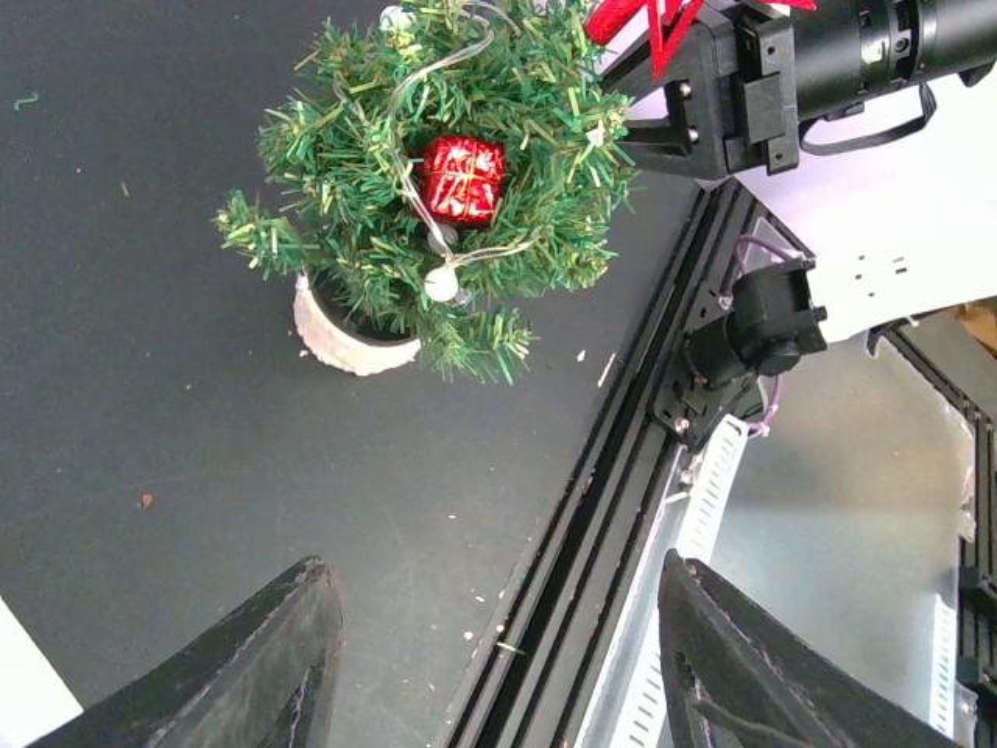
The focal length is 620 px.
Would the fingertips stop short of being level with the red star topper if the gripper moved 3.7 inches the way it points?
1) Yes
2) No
1) Yes
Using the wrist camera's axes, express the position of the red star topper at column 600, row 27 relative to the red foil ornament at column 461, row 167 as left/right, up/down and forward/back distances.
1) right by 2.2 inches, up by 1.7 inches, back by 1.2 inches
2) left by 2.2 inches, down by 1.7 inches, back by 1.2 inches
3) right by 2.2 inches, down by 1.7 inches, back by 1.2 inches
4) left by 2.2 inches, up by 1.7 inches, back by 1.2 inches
1) right by 2.2 inches, up by 1.7 inches, back by 1.2 inches
